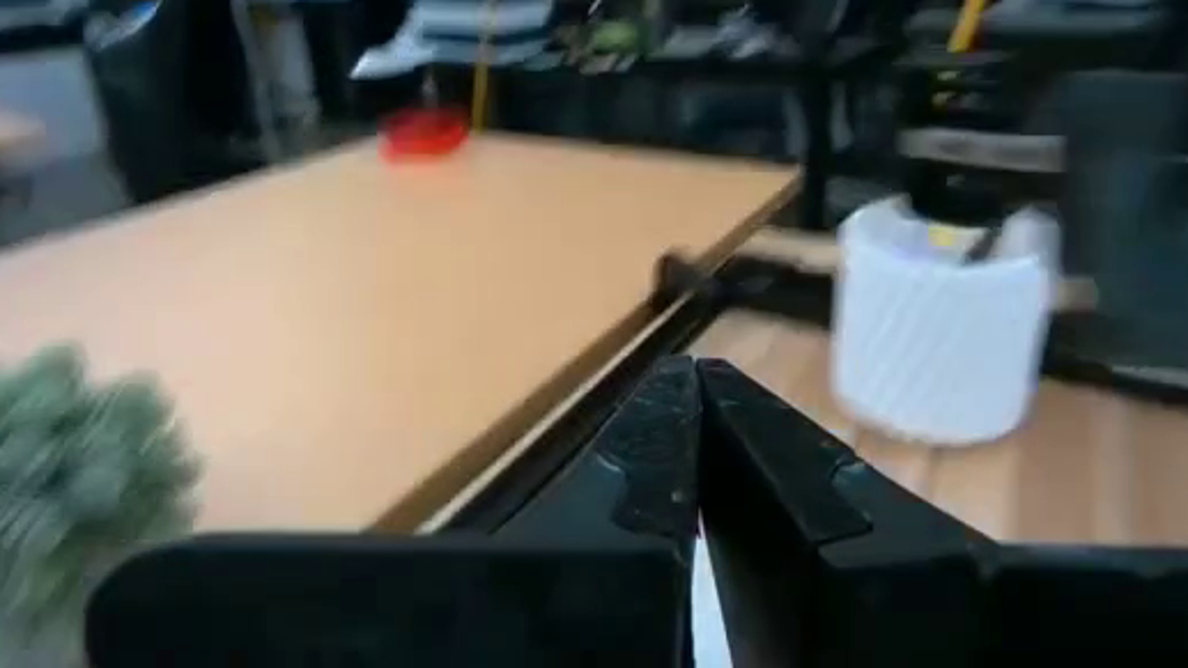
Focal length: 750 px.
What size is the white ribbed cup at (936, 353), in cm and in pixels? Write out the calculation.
Physical size ≈ 12.5 cm
Edge pixels: (928, 442), (947, 244)
Size in pixels = √((947 - 928)² + (442 - 244)²) = 199 px
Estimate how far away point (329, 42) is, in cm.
363.5
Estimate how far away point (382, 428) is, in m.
0.500
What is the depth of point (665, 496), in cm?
6.5
